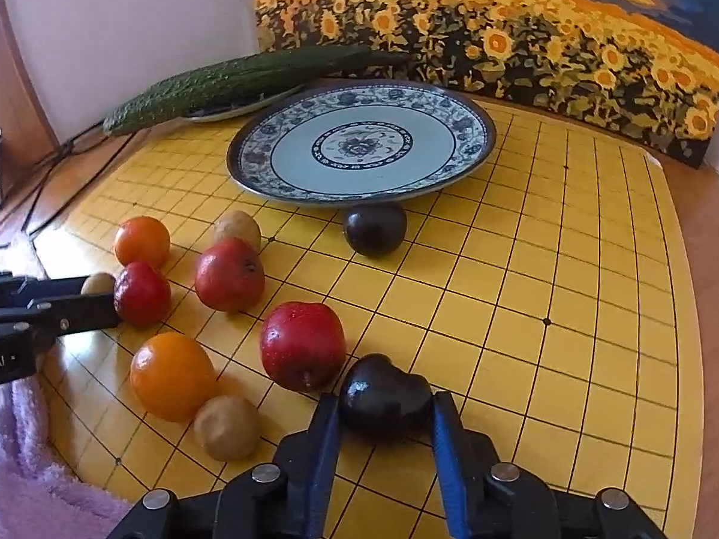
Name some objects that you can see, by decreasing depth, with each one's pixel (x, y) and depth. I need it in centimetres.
- blue and white plate: [222, 112]; 26.6 cm
- green cucumber: [273, 72]; 25.4 cm
- blue and white plate: [356, 143]; 23.1 cm
- orange fruit: [145, 238]; 16.1 cm
- brown kiwi: [235, 223]; 16.0 cm
- red apple: [229, 276]; 14.0 cm
- red apple: [142, 295]; 14.0 cm
- red apple: [303, 347]; 11.6 cm
- orange fruit: [172, 375]; 11.1 cm
- brown kiwi: [226, 427]; 10.8 cm

